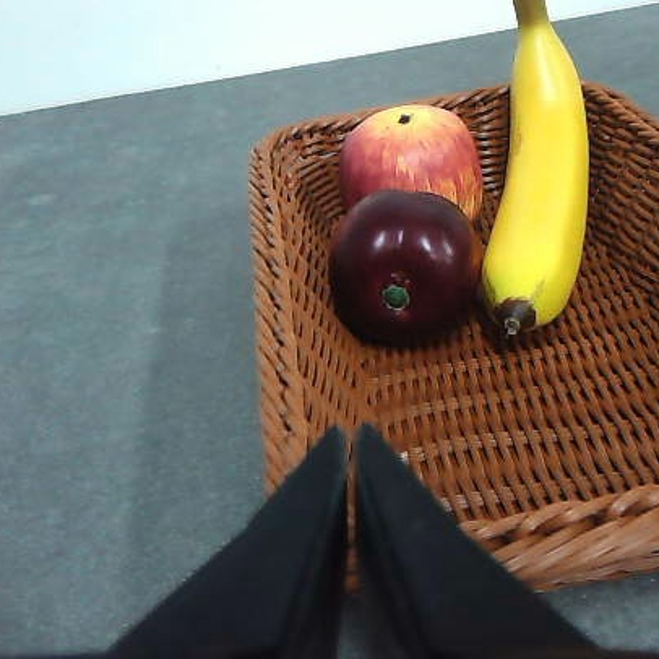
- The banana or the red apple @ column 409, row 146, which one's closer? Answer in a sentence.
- Of the red apple @ column 409, row 146 and the banana, the lower depth value goes to the banana.
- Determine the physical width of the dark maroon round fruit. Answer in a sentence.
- The true width of the dark maroon round fruit is 60 mm.
